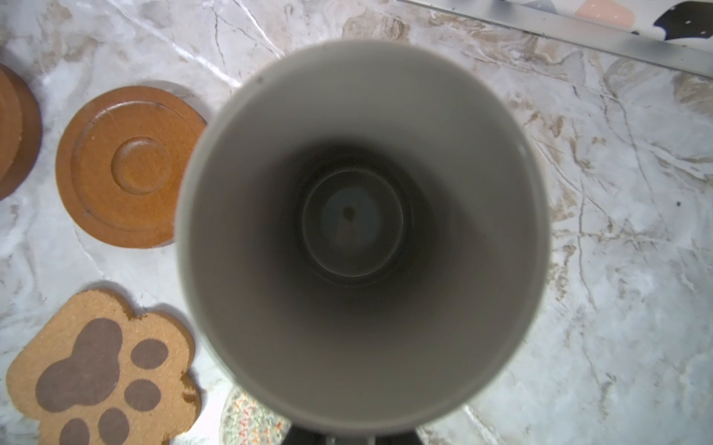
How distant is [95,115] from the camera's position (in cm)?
17.7

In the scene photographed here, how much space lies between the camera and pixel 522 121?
20.7 centimetres

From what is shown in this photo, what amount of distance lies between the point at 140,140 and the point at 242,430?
20.6cm

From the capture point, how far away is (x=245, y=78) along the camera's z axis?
196 millimetres

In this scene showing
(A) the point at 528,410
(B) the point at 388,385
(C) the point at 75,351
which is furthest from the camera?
(A) the point at 528,410

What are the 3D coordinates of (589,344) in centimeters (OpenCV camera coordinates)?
(19.2, 9.3, 20.1)

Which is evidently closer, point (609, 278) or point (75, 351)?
point (75, 351)

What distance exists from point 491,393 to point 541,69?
0.250 metres

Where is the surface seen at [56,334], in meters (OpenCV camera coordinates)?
(-0.203, 0.074, 0.172)

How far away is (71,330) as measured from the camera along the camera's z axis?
0.567ft

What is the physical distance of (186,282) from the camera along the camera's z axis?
0.169 ft

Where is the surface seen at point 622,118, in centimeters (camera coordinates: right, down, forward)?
(23.2, -8.2, 21.3)

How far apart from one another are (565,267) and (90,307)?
0.357 meters

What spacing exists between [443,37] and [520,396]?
0.276 meters

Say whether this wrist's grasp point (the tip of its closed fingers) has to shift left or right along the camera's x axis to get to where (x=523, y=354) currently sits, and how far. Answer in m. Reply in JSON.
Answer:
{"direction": "right", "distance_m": 0.135}

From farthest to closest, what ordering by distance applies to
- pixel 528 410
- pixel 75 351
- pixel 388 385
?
pixel 528 410, pixel 75 351, pixel 388 385

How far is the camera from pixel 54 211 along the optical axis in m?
0.182

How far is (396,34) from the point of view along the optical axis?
20.5 cm

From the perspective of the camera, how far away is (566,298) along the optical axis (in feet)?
0.661

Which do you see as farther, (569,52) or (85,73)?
(569,52)

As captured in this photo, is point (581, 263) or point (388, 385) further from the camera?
point (581, 263)

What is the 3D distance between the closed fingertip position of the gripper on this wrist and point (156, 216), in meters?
0.169

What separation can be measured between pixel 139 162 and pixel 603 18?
1.360 ft

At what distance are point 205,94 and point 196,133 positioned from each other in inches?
1.37

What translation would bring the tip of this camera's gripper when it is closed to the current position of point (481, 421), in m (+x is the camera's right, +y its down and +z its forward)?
(0.100, 0.094, 0.097)

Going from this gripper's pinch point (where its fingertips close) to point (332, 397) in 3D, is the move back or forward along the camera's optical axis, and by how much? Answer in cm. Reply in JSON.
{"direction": "back", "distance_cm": 3.5}

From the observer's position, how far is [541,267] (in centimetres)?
5.2
